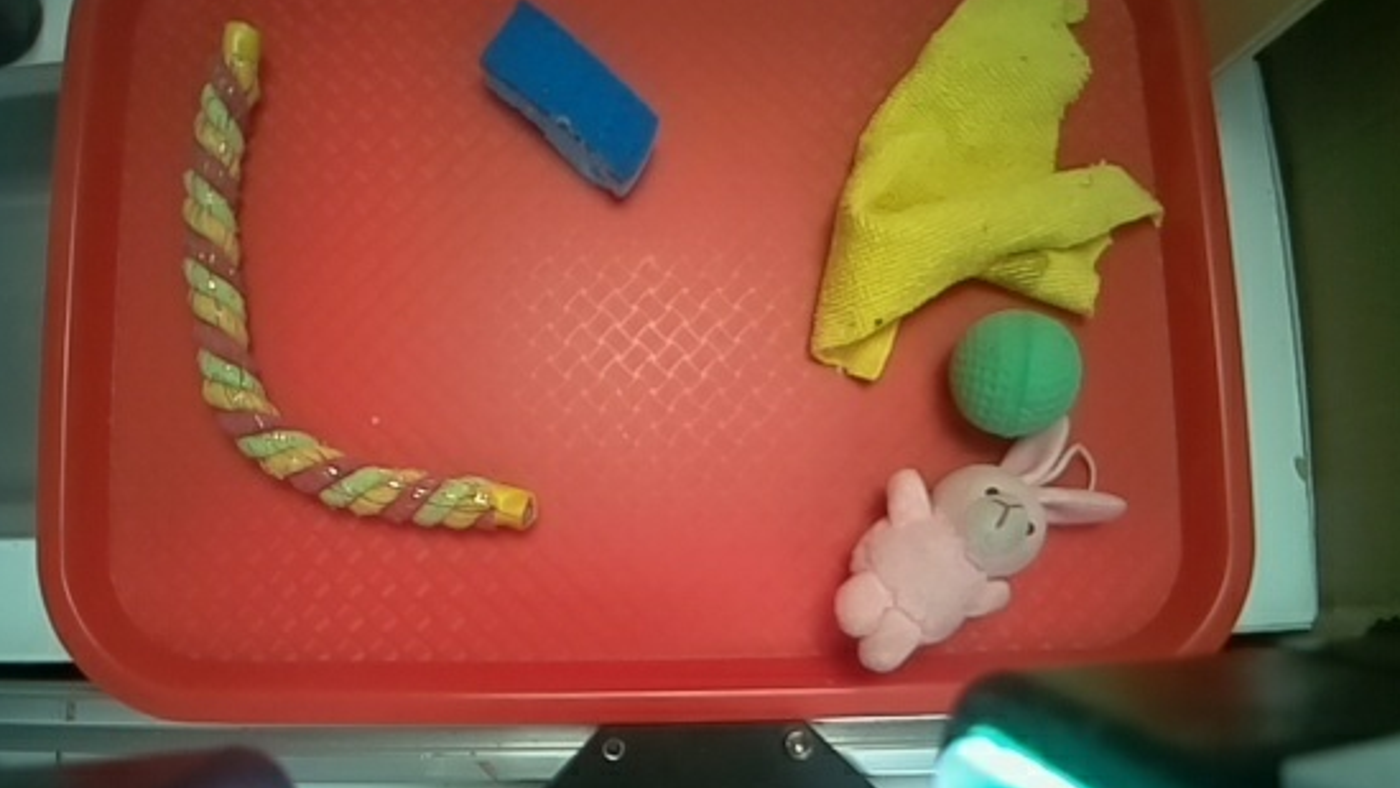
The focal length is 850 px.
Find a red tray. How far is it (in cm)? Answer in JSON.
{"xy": [628, 689], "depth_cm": 27.9}
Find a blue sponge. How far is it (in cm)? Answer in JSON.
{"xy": [567, 95], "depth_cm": 28.7}
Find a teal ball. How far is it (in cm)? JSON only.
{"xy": [1018, 371], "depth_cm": 27.8}
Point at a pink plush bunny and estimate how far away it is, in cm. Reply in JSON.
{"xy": [962, 557], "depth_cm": 27.8}
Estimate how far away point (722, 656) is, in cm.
29.3
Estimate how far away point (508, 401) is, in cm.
29.5
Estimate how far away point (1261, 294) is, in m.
0.31
